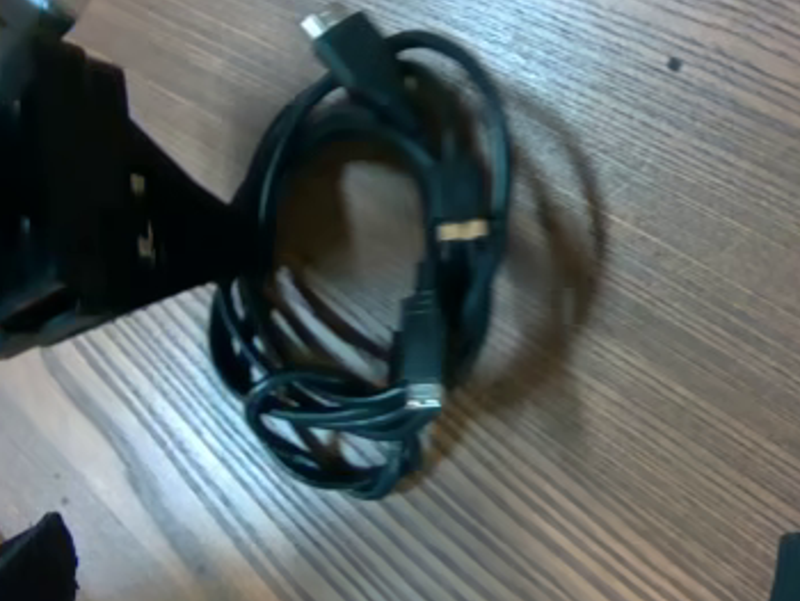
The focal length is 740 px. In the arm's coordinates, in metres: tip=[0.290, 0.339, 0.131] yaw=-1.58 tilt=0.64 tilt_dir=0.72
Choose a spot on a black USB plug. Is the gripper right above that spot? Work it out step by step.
Black USB plug: pixel (353, 49)
Going straight down, the gripper lands at: (648, 427)
Gap right in the image ≈ -0.087 m
Gap up in the image ≈ 0.119 m
Image right, in the arm's axes = (cos(yaw), sin(yaw)) = (cos(-1.58), sin(-1.58)) = (-0.009, -1.000)
Image up, in the arm's axes = (-sin(yaw), cos(yaw)) = (1.000, -0.009)
Move = gap right * image right + gap up * image up = -0.087 * (-0.009, -1.000) + 0.119 * (1.000, -0.009) = (0.120, 0.086) m
Target = tip + move = (0.290, 0.339) + (0.120, 0.086) = (0.410, 0.425) m
Length of the move = sqrt(0.120^2 + 0.086^2) = 0.148 m
Lined up (within 0.02 m)? 0.148 >= 0.02, so no
